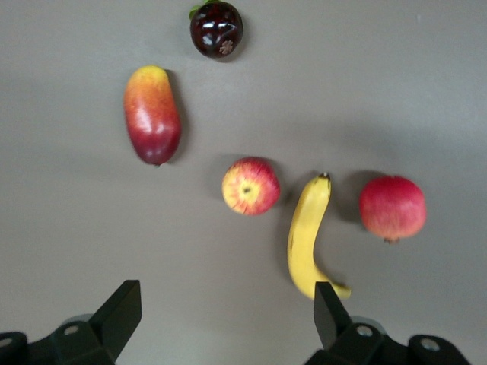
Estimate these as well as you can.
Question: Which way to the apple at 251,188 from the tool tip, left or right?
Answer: right

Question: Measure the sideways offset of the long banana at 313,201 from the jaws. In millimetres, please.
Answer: 97 millimetres to the right

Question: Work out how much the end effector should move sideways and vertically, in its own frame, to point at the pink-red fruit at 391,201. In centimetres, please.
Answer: 17.7 centimetres to the right / 2.9 centimetres up

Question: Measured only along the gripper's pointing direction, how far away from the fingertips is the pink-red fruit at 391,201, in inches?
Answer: 6.9 inches

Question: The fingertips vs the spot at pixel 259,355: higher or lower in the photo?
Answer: higher

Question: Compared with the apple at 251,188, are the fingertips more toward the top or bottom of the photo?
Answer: bottom

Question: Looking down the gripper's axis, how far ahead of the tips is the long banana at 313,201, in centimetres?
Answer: 21.8 centimetres

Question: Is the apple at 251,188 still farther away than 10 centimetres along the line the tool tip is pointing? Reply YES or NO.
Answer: YES

